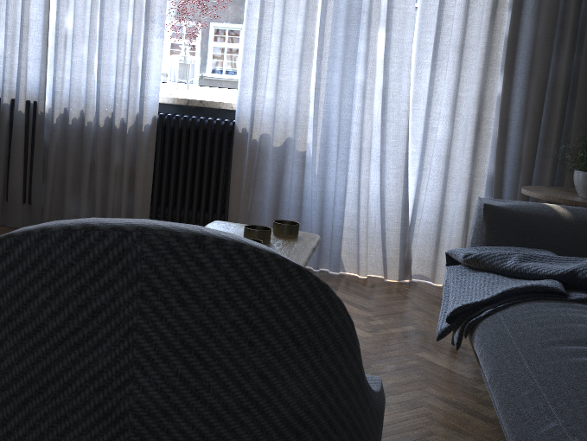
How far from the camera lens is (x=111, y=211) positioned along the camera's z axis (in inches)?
166

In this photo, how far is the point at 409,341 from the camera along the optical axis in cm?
307

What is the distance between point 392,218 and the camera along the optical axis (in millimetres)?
4007

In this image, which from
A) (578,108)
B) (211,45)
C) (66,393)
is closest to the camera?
(66,393)

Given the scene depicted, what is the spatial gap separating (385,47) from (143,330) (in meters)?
3.45

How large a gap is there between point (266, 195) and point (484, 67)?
4.24 feet

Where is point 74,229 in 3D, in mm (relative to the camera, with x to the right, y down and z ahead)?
(-178, 7, 613)

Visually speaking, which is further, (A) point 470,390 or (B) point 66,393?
(A) point 470,390

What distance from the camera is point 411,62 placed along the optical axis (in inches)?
156

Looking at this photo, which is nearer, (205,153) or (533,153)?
(533,153)

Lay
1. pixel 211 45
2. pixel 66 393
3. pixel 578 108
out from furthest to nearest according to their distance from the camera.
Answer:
pixel 211 45, pixel 578 108, pixel 66 393

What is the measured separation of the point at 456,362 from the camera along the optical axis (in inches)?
114

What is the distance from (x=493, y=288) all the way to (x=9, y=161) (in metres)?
3.01

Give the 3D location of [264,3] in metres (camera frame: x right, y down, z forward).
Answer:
(-0.15, -1.12, 3.95)

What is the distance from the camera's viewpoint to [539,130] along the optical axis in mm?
3896

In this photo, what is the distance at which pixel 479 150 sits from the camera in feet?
13.0

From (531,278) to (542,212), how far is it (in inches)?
20.9

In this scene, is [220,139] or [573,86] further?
[220,139]

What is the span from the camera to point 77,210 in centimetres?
429

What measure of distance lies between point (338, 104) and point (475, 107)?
27.1 inches

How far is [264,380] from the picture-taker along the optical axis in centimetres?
71

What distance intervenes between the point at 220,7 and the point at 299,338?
3.79 metres

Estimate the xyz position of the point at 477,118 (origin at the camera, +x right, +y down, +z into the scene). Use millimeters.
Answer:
(930, -516, 3957)
